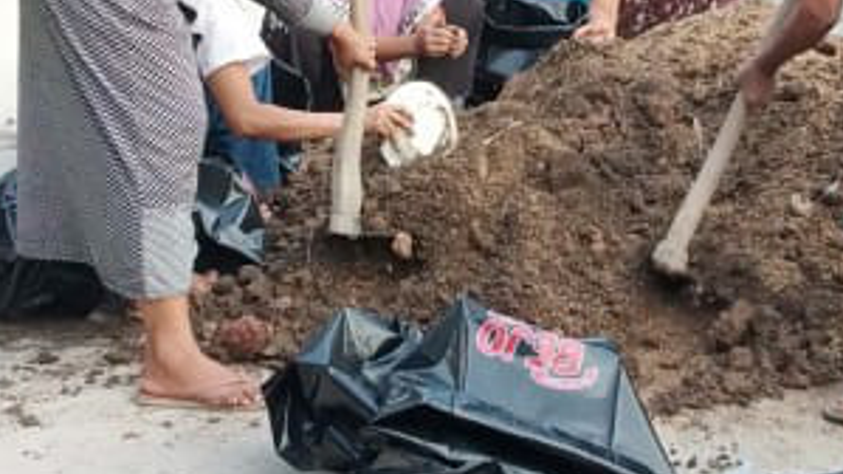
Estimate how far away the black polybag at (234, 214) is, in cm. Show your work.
Edges: (220, 159), (220, 274)
Real size ≈ 26.9 cm
Apparent size = 274 - 159 = 115 px
Focal length ≈ 2060 px
Depth = focal length · real size / apparent size = 2060 · 26.9 / 115 = 481.9 cm
